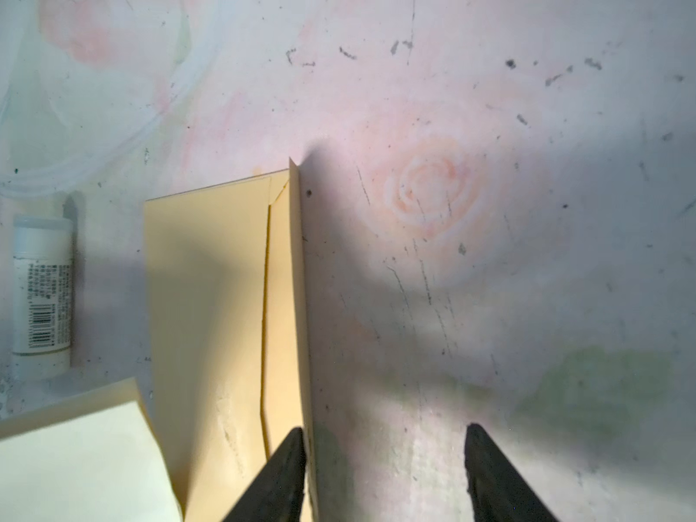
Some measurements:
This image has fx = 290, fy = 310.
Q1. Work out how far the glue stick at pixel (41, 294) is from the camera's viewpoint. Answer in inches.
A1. Looks like 8.2 in.

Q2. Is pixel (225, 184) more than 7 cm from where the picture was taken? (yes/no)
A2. yes

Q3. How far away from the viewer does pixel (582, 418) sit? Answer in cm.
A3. Around 9.2 cm.

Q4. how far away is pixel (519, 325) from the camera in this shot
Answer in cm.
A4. 10.2 cm from the camera.

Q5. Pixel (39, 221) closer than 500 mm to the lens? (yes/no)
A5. yes

